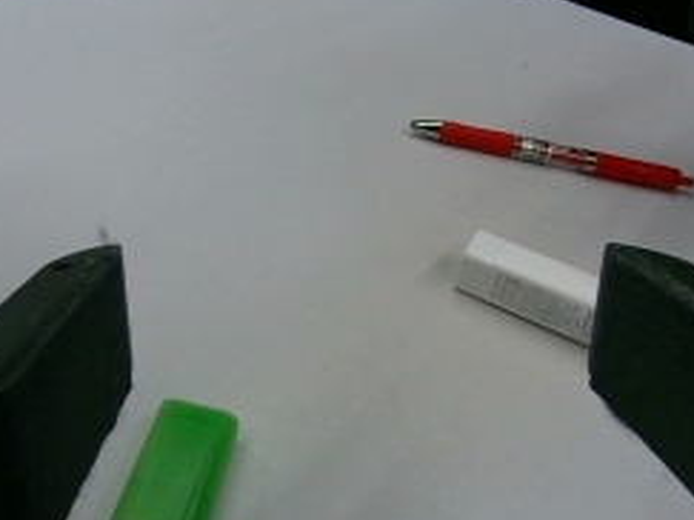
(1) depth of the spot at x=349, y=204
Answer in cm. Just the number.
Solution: 28.5
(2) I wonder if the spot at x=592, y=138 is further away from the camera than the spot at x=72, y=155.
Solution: Yes
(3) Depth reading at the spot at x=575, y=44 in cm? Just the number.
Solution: 46.9
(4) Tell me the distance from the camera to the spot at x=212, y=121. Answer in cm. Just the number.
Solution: 32.0
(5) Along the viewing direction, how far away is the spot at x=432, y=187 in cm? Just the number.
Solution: 30.4
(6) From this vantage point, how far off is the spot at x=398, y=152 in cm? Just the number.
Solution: 32.3
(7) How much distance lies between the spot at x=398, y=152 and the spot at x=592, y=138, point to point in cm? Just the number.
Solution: 12.4
